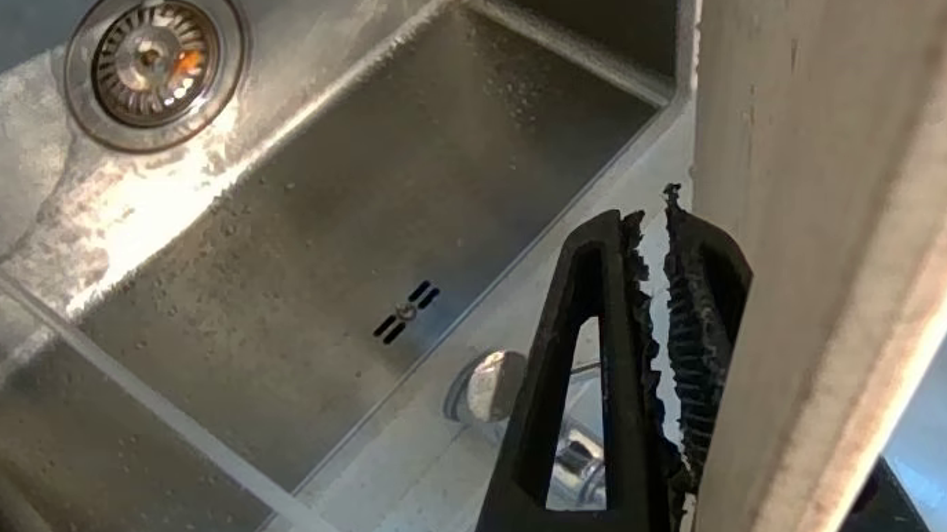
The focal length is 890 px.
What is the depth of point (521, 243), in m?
0.598
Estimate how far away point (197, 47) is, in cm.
55.3
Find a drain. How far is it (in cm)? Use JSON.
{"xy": [157, 46], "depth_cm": 53.1}
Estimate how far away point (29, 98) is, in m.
0.483
